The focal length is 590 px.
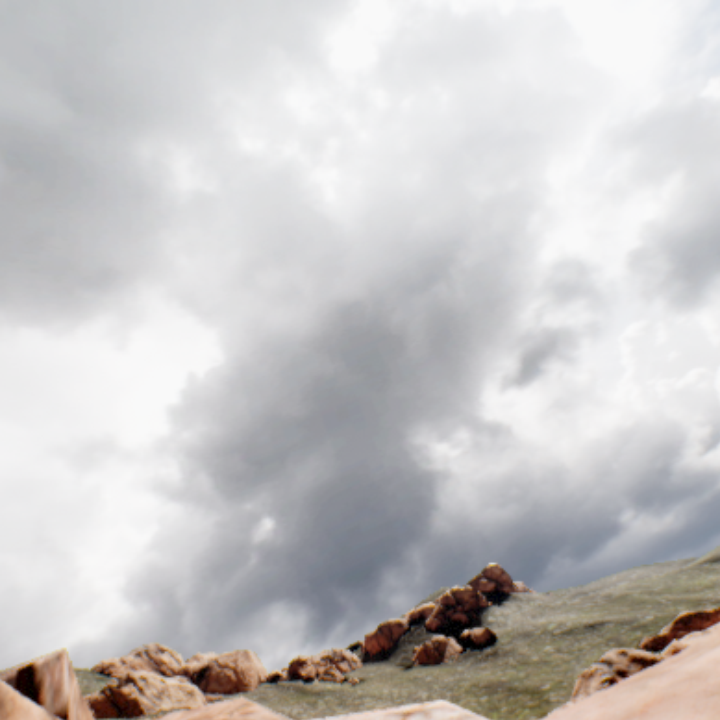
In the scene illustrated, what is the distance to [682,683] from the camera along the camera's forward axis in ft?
12.0

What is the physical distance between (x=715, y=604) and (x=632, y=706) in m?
96.9

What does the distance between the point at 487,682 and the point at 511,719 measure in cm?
1358

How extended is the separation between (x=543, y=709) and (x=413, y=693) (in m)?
21.6

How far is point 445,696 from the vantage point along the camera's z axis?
254ft

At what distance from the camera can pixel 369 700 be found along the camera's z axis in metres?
80.3

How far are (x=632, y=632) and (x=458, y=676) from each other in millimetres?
23642

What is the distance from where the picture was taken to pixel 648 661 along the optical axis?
5490 cm

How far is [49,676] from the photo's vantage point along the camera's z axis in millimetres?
11428

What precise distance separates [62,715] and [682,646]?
6961 cm

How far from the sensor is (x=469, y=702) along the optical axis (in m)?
73.7

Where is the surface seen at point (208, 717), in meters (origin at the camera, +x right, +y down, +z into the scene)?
(-6.00, 13.73, 24.52)

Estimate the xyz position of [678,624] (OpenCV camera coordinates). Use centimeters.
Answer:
(3823, 3127, 7615)

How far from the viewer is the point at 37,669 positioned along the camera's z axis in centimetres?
1132

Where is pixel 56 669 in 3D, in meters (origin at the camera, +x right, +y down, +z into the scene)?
(-5.73, 5.70, 11.61)

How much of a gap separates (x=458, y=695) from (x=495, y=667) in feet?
30.6

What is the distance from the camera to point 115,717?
266ft

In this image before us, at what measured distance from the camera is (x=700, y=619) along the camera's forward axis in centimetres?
7542
